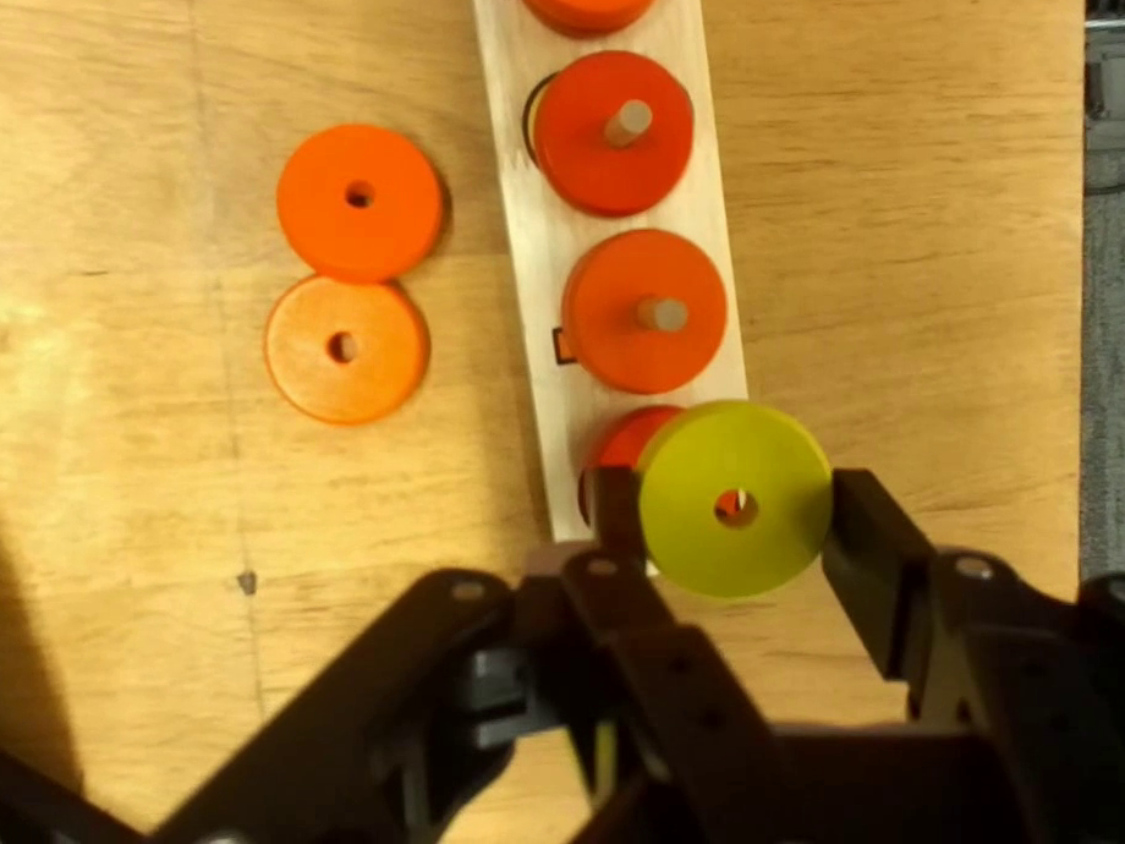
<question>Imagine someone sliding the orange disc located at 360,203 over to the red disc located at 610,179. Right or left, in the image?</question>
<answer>right</answer>
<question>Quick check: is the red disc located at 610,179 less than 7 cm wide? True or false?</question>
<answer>True.</answer>
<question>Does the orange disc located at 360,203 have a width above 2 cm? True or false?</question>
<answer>True.</answer>
